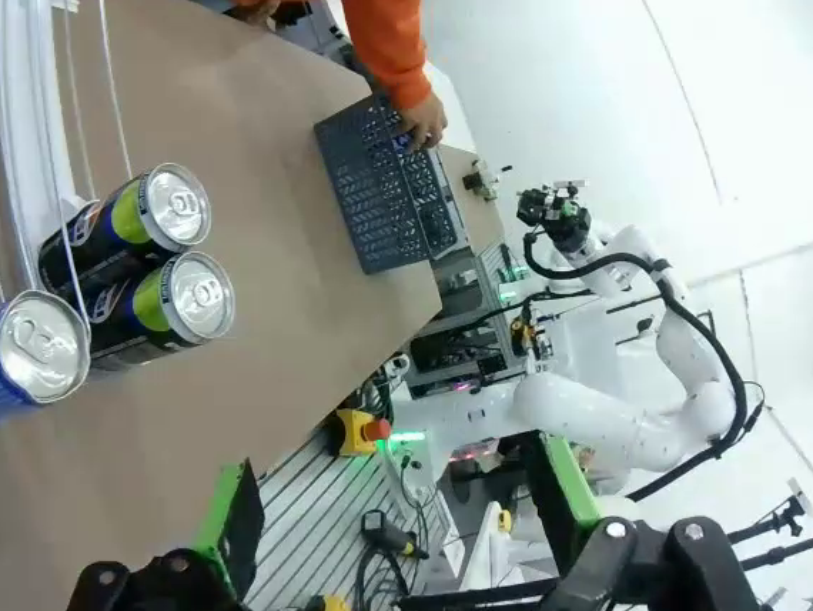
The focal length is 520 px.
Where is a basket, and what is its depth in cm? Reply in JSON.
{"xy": [388, 187], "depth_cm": 82.4}
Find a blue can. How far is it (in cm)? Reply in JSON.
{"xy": [20, 359], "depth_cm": 18.8}
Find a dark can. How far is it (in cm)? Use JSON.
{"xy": [166, 311], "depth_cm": 27.9}
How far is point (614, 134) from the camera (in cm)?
359.6
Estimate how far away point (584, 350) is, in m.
2.46
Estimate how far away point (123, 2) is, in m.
0.48
